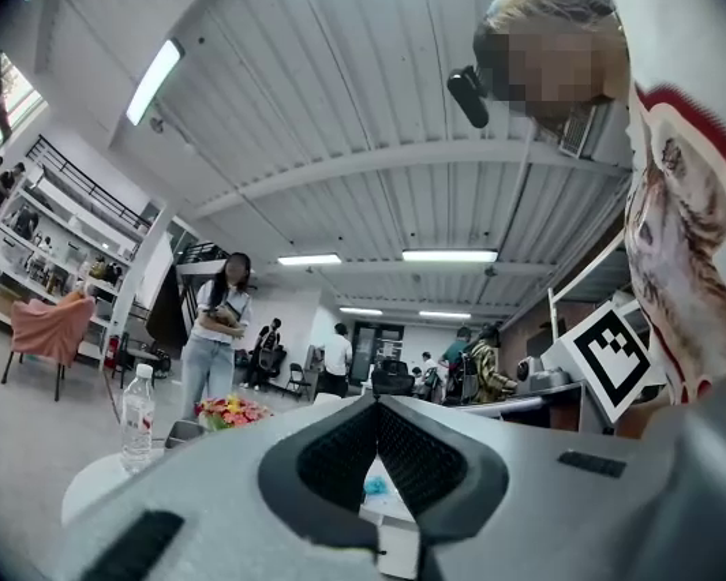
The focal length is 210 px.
Of the spot at pixel 359,295 and the spot at pixel 351,228, the lower depth value goes to the spot at pixel 351,228.
The distance between the lens and the spot at pixel 227,270 is 1.42 m.
The z-distance from the camera to the spot at pixel 287,237 is 3.60 m.
